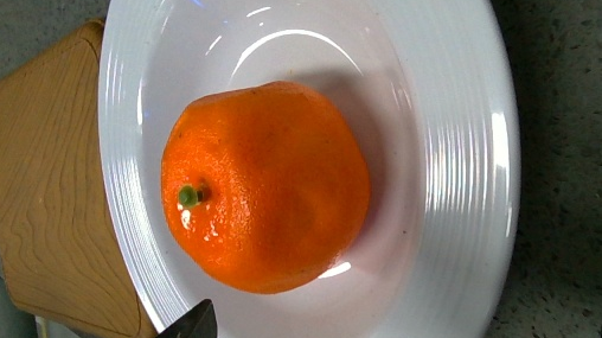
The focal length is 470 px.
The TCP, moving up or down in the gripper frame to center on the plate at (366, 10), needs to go 48 mm up.
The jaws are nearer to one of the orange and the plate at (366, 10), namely the orange.
